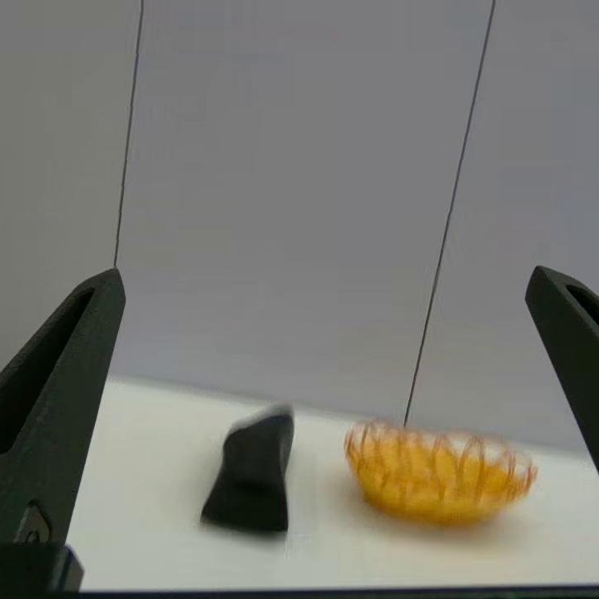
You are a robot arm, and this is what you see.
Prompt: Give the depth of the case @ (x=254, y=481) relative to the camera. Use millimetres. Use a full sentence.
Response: The case @ (x=254, y=481) lies at roughly 440 millimetres from the camera.

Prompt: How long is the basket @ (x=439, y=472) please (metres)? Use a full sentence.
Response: The span of the basket @ (x=439, y=472) along its longest direction is 0.166 metres.

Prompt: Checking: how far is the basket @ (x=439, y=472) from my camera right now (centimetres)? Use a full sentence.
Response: From the viewpoint of this photo, the basket @ (x=439, y=472) is 54.2 centimetres away.

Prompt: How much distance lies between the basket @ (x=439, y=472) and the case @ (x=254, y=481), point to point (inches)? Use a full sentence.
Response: The direct distance between the basket @ (x=439, y=472) and the case @ (x=254, y=481) works out to 8.2 inches.

